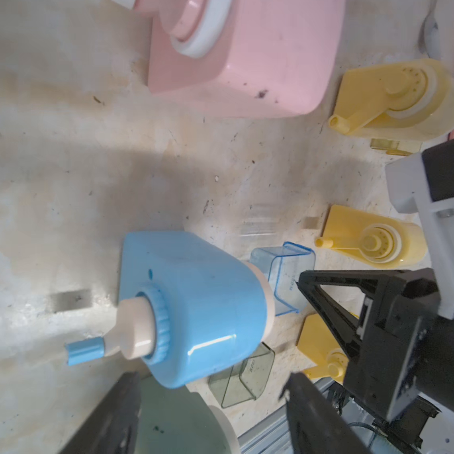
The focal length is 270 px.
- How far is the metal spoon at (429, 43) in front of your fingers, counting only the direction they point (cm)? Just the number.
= 30.7
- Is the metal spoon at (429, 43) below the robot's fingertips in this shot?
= no
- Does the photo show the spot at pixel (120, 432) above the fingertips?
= no
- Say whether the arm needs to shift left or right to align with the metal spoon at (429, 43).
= right
